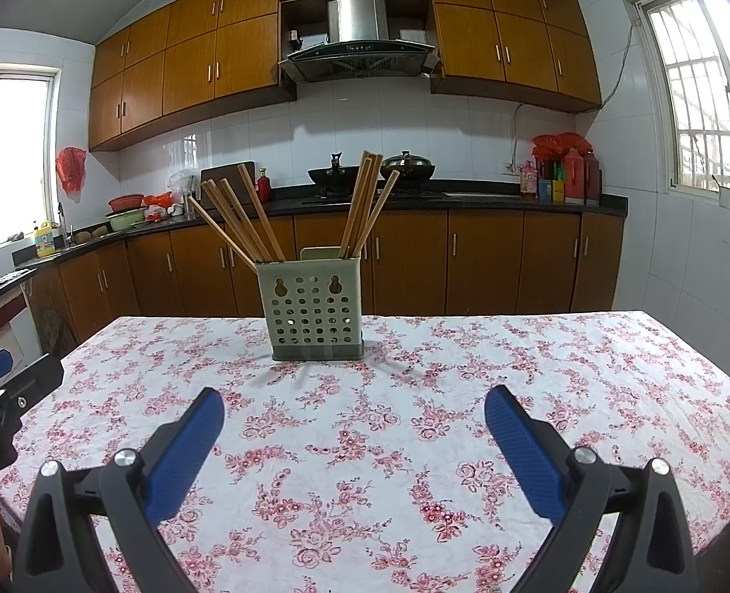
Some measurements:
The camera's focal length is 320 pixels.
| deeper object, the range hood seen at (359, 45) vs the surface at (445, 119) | surface at (445, 119) |
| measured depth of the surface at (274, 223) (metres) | 1.50 |
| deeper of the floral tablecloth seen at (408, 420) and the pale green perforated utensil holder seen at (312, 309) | pale green perforated utensil holder |
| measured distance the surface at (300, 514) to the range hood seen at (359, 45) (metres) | 1.81 |
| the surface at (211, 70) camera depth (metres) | 1.35 |
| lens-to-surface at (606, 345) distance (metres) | 0.41 |
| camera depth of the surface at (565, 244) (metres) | 1.46 |
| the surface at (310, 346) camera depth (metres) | 0.42 |
